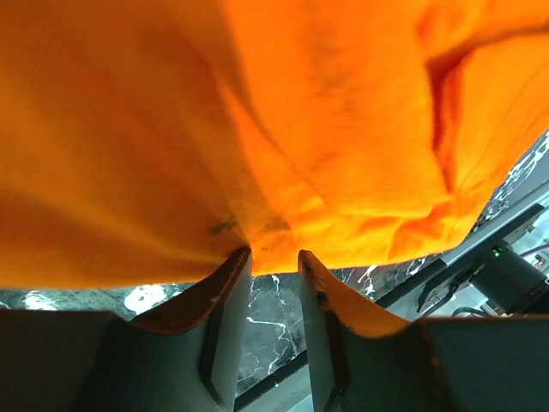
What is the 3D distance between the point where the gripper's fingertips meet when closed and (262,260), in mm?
10

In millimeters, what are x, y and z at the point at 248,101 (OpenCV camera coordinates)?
(-9, -34, 105)

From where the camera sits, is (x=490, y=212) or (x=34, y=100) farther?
(x=490, y=212)

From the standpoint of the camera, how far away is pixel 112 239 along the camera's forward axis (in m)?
0.110

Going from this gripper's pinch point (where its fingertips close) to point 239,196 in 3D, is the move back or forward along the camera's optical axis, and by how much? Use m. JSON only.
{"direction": "back", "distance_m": 0.021}

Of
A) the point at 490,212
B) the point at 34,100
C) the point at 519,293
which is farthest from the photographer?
the point at 519,293

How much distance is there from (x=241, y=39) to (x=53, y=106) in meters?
0.050

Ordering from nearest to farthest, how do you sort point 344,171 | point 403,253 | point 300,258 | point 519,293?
point 300,258, point 344,171, point 403,253, point 519,293

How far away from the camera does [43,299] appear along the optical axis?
11.3cm

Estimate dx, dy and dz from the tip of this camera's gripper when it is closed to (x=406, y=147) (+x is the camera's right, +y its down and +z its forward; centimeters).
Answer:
(6.3, -4.8, 0.6)

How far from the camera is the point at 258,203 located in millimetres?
135

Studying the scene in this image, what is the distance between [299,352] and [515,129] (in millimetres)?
240

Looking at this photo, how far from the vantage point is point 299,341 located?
280 millimetres

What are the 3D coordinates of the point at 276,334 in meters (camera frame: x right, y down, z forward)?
(0.001, 0.090, 0.241)

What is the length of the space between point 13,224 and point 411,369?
10.2 centimetres

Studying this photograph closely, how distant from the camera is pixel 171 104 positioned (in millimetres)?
95

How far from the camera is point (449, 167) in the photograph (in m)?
0.185

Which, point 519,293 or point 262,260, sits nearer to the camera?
point 262,260

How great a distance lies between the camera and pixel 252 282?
0.565 ft

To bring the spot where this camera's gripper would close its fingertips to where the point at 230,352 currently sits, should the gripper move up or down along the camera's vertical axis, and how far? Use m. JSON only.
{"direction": "down", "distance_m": 0.020}

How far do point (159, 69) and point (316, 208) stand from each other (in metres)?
0.090

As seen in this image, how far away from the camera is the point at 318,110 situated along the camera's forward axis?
0.397ft

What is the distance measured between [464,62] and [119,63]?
0.139 metres

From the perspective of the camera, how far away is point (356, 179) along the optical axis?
0.501ft

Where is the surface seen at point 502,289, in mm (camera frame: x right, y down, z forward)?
(259, 92, 378)

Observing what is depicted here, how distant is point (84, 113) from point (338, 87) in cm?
8.1

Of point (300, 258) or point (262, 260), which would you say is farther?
point (262, 260)
